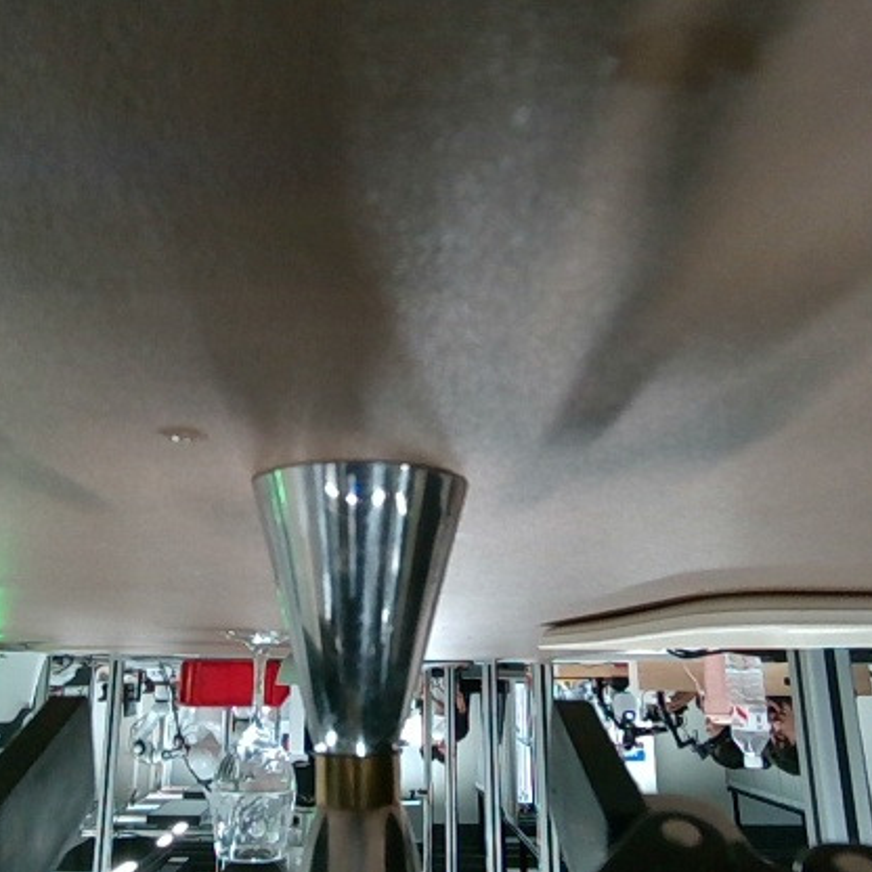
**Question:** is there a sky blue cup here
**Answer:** No.

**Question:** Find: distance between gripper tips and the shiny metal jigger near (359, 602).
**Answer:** 0.042 meters.

